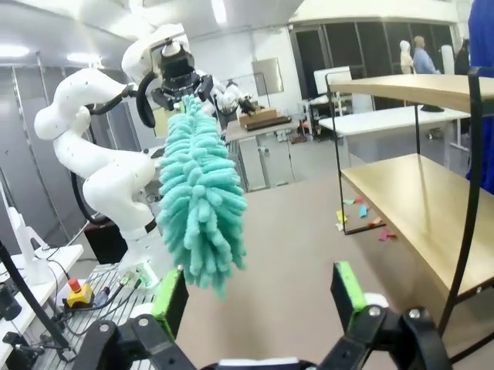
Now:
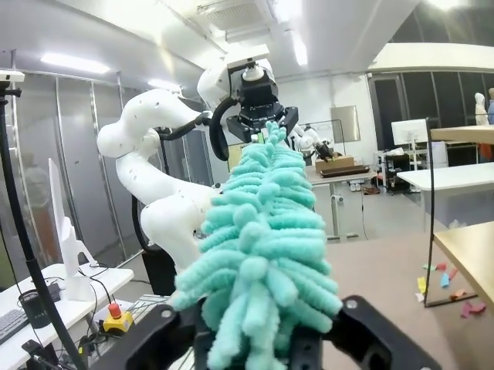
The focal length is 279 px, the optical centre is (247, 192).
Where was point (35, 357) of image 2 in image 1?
[17, 346]
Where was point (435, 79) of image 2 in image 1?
[359, 29]
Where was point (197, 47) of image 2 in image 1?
[114, 15]
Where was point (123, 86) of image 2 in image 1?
[44, 66]
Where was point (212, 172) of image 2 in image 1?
[138, 138]
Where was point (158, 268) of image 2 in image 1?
[102, 241]
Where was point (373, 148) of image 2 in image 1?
[298, 98]
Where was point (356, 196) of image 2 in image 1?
[283, 146]
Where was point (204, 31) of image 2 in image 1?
[122, 0]
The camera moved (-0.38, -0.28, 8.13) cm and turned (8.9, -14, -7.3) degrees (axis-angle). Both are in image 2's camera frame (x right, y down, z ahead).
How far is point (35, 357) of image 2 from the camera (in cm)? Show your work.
In image 1: (17, 346)
Lens distortion: too large to triangulate
Depth by eye ≈ 46.3 cm
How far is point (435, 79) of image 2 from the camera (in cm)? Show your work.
In image 1: (359, 29)
Lens distortion: too large to triangulate
Depth by eye ≈ 496.4 cm
